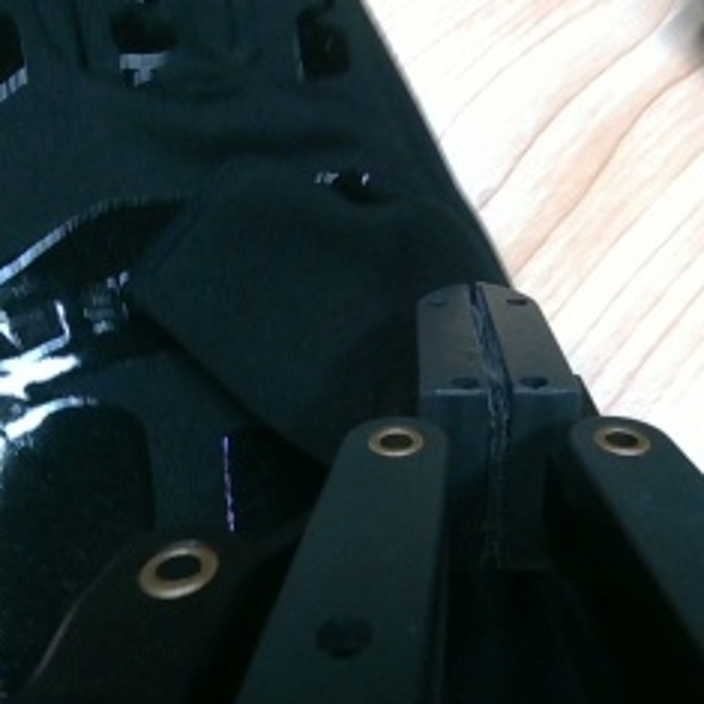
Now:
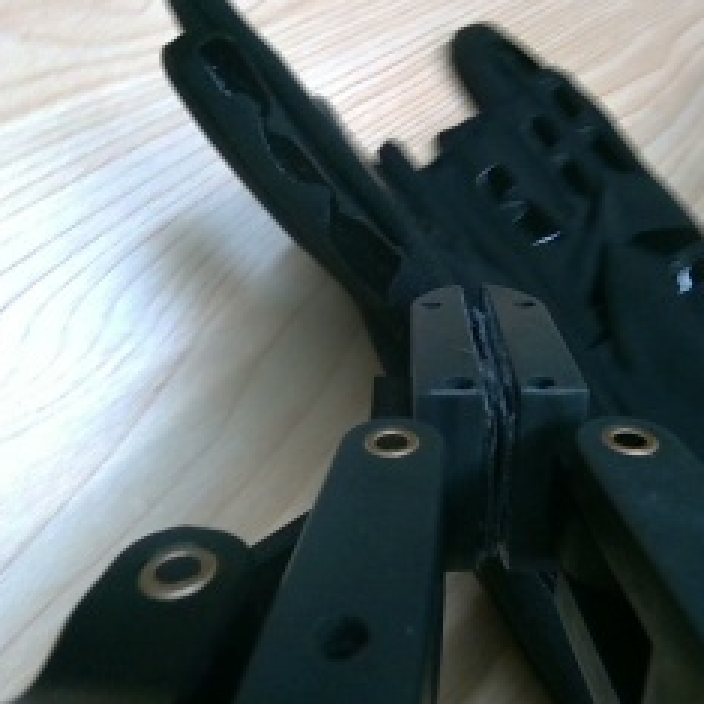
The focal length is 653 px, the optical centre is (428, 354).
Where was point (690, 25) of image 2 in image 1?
out of view
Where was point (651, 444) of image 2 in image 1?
on the gripper
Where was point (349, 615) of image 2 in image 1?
on the gripper
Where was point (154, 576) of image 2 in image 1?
on the gripper
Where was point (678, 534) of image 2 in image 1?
on the gripper
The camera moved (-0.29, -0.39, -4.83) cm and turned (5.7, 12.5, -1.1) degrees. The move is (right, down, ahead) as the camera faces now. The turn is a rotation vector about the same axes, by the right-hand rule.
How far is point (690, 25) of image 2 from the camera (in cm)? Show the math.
Match in image 1: out of view, so can't triangulate
Depth by eye ≈ 32.7 cm
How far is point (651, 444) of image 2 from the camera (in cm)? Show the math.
Match in image 1: it moves with the camera, so can't triangulate
Depth by eye ≈ 7.6 cm
